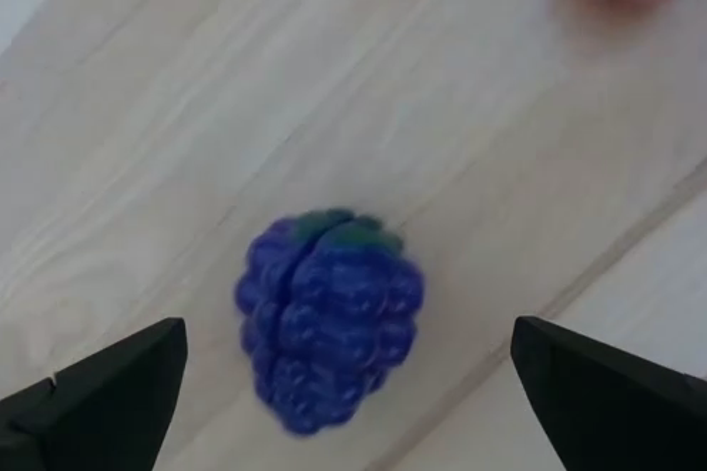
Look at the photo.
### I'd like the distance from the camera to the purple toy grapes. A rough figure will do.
Roughly 11cm.

